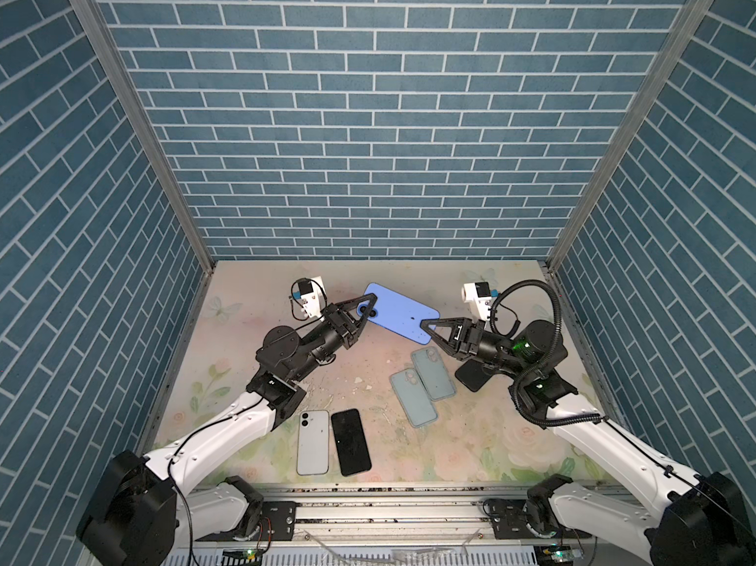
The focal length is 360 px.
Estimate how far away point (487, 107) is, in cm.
87.8
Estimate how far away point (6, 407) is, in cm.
56.3
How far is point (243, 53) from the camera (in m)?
0.788
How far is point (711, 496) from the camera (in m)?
0.413
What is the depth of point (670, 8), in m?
0.736
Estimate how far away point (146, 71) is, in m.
0.816
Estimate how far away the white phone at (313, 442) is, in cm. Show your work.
Endpoints: (295, 442), (331, 442)
True span ≈ 8.6 cm
Span in pixels = 331 - 295 = 36 px
Depth = focal length * true span / span in pixels = 360 * 8.6 / 36 = 86.0 cm
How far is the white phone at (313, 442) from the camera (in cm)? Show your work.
Endpoints: (313, 408), (313, 476)
True span ≈ 15.3 cm
Span in pixels = 476 - 408 = 68 px
Depth = focal length * true span / span in pixels = 360 * 15.3 / 68 = 81.0 cm
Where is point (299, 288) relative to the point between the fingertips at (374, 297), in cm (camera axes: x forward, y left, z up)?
-0.8, 13.9, 1.7
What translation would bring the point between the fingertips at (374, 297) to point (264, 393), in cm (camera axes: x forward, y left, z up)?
-9.7, 17.9, -15.4
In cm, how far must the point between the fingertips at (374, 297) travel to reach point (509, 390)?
28.3
